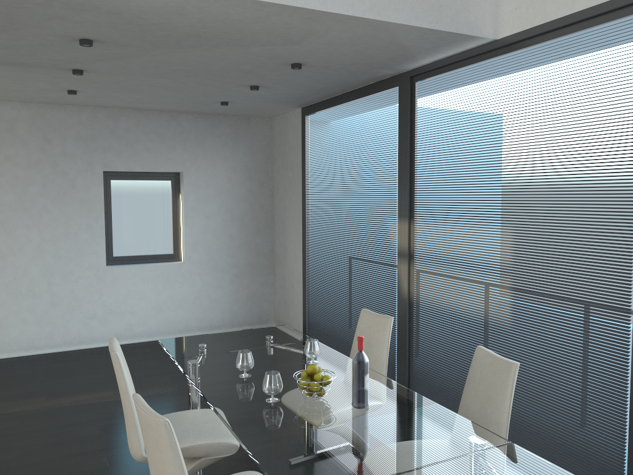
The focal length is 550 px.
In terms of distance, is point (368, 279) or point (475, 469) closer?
point (475, 469)

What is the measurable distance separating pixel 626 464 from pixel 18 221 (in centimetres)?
579

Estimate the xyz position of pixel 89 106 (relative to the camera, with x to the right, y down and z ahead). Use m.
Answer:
(-2.49, -1.44, 6.03)

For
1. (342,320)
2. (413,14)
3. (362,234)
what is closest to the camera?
(413,14)

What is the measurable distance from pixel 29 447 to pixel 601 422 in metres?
3.61

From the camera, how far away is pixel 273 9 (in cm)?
295

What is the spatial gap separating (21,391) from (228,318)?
2601 mm

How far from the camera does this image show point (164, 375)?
5226 mm

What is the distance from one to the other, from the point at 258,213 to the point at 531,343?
4288mm

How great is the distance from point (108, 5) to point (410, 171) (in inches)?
99.6

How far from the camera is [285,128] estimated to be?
21.7 ft

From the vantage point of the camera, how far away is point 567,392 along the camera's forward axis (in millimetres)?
3167

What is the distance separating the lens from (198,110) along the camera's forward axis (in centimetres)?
636

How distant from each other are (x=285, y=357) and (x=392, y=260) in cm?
171

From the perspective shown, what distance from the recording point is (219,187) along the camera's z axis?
677 centimetres

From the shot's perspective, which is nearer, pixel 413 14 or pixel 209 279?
pixel 413 14

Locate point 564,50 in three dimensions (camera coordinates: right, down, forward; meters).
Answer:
(1.41, -1.07, 3.12)

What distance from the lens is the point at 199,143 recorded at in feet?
21.7

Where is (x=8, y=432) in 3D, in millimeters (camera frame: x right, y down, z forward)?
(-2240, 1413, 3985)

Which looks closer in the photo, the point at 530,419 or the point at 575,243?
the point at 575,243

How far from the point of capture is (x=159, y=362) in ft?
18.5

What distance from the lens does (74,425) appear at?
161 inches

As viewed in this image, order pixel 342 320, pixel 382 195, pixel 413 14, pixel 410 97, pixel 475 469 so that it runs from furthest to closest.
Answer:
pixel 342 320 > pixel 382 195 > pixel 410 97 > pixel 413 14 > pixel 475 469
